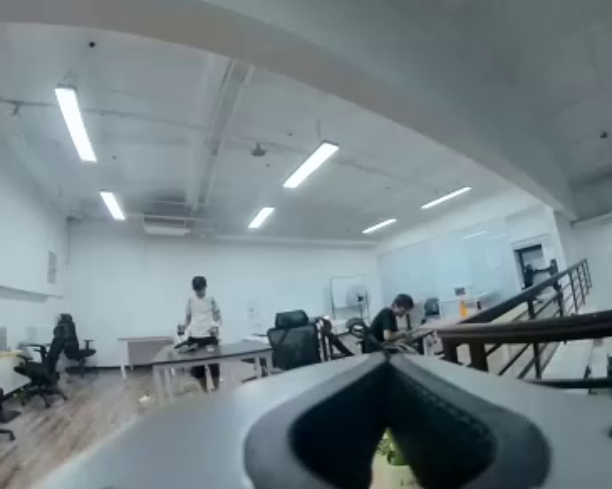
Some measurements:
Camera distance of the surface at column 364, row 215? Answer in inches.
259.9in

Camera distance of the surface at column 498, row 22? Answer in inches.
57.7in

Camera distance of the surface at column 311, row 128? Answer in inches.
138.7in

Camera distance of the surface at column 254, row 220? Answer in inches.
192.1in

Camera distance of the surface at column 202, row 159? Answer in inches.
150.7in

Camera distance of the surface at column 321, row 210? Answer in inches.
250.0in

